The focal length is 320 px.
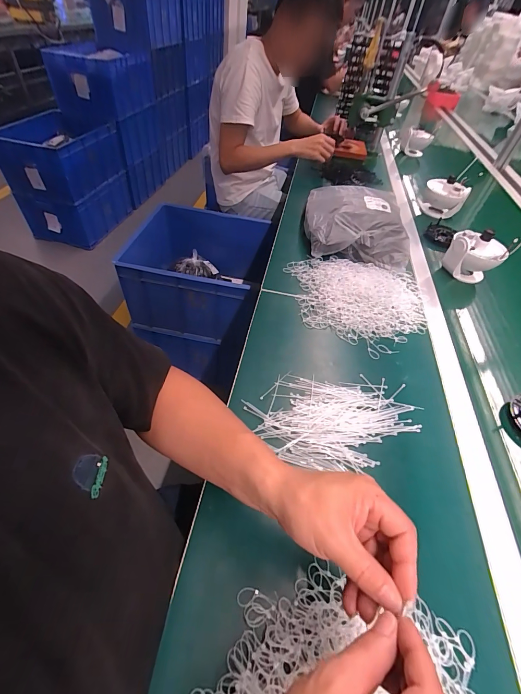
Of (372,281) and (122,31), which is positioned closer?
(372,281)

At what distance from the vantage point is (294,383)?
0.523 m

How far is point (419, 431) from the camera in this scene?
1.601 feet

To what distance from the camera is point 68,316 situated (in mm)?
238

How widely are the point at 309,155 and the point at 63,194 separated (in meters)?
1.291

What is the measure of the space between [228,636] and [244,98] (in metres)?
1.258

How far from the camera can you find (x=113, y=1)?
1.412 m

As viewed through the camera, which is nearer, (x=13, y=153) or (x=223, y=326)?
(x=223, y=326)

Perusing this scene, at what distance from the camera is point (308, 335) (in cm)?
60.0

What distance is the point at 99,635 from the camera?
0.782 ft

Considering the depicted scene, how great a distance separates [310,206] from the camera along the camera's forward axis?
83.9 centimetres

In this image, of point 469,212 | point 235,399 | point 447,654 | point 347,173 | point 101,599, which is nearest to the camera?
point 101,599

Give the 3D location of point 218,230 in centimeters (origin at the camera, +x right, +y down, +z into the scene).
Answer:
(-16.4, -46.8, 121.4)

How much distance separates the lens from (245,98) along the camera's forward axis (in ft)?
3.180

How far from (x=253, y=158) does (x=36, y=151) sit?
1116mm

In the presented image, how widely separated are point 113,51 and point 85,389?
7.345 ft

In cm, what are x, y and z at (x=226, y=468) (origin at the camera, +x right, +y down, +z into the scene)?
(-3.5, 12.2, 33.2)

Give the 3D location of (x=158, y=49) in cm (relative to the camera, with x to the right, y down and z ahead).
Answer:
(-61.6, -181.4, 177.2)

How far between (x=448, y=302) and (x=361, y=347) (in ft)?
1.184

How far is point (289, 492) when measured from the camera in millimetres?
287

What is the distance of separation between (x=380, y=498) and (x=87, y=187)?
1942 mm

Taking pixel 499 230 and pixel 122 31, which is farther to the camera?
pixel 122 31

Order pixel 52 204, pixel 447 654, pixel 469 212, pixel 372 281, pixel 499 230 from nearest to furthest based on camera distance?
pixel 447 654 < pixel 372 281 < pixel 499 230 < pixel 469 212 < pixel 52 204
